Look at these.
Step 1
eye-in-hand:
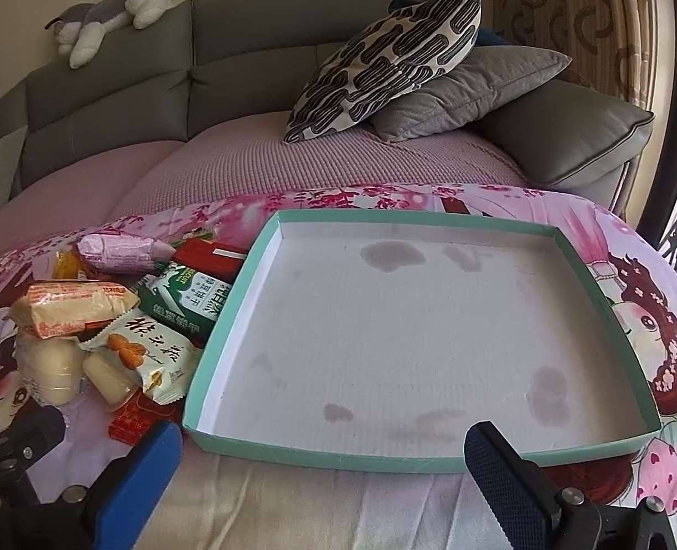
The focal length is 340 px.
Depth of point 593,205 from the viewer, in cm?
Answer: 41.8 centimeters.
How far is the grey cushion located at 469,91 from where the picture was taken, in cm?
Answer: 50.1 centimeters.
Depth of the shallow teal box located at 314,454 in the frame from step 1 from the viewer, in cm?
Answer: 14.7 centimeters.
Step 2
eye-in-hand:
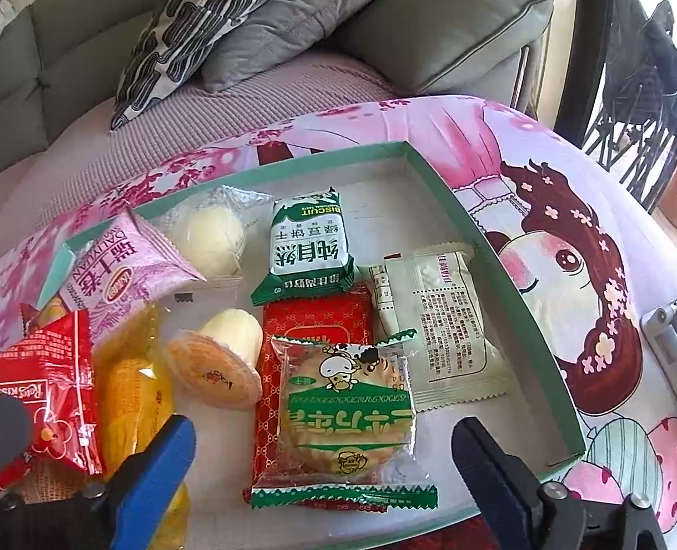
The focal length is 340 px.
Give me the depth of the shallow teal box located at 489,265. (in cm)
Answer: 17.0 centimeters.
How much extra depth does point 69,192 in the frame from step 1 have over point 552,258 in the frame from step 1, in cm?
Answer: 33.1 centimeters.
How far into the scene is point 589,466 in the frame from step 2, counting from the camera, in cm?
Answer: 11.2 centimeters.
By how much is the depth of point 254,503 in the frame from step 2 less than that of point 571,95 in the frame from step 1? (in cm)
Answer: 35.4 centimeters.
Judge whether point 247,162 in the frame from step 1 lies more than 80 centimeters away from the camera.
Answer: No.
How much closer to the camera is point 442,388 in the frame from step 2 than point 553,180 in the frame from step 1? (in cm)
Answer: 30.8 centimeters.
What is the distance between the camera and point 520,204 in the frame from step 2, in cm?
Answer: 22.8 centimeters.
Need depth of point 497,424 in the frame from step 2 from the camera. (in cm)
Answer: 13.5 centimeters.
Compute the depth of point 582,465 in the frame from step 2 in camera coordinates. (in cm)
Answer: 11.4 centimeters.
